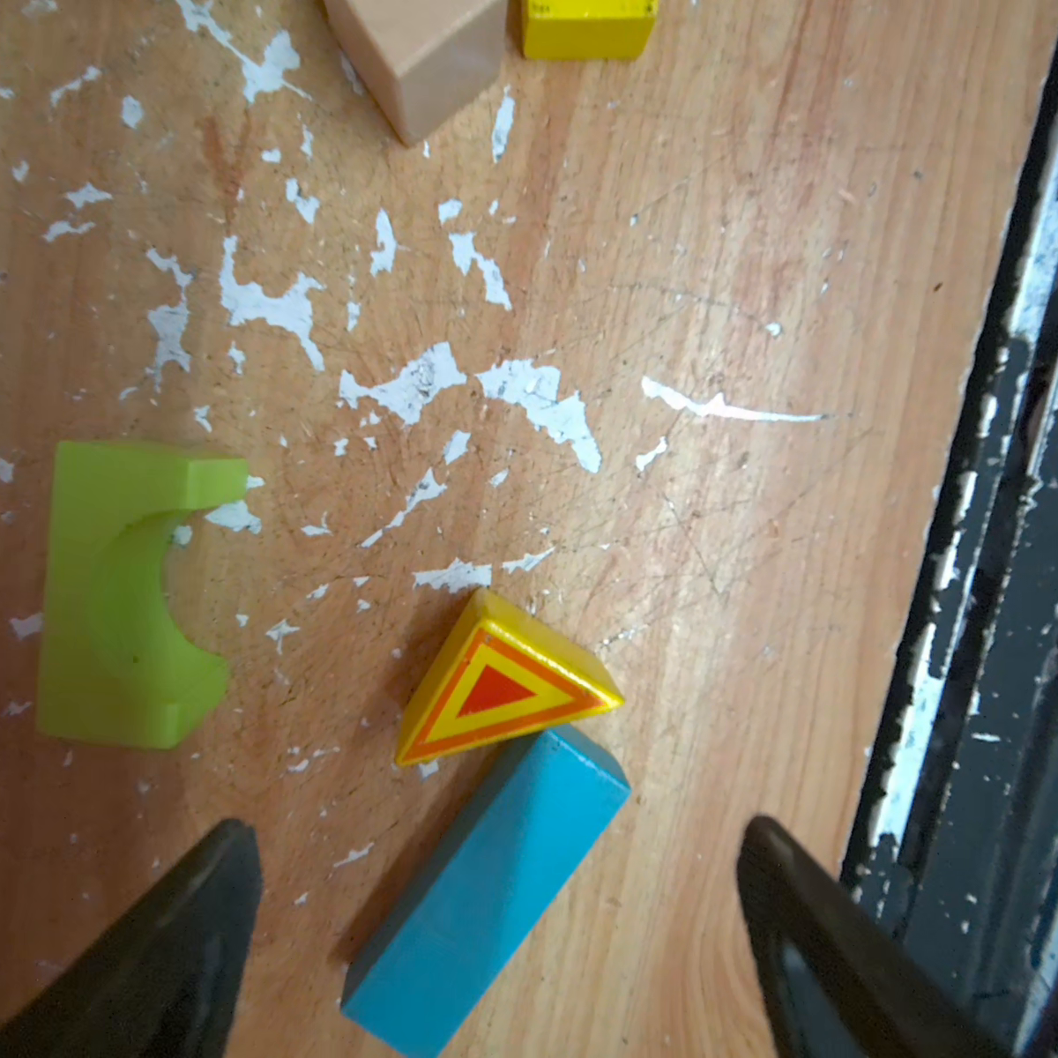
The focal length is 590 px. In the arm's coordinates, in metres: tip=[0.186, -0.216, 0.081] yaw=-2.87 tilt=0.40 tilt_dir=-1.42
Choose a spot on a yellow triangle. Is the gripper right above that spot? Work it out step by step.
Yellow triangle: at (504, 687)
Going straight down, the gripper lands at: (486, 737)
Gap right in the image ≈ 0.004 m
Gap up in the image ≈ 0.011 m
Image right, in the arm's axes = (cos(yaw), sin(yaw)) = (cos(-2.87), sin(-2.87)) = (-0.963, -0.268)
Image up, in the arm's axes = (-sin(yaw), cos(yaw)) = (0.268, -0.963)
Move = gap right * image right + gap up * image up = 0.004 * (-0.963, -0.268) + 0.011 * (0.268, -0.963) = (-0.001, -0.012) m
Target = tip + move = (0.186, -0.216) + (-0.001, -0.012) = (0.185, -0.228) m
Distance to move = sqrt((-0.001)^2 + (-0.012)^2) = 0.012 m
Lined up (within 0.02 m)? 0.012 < 0.02, so yes
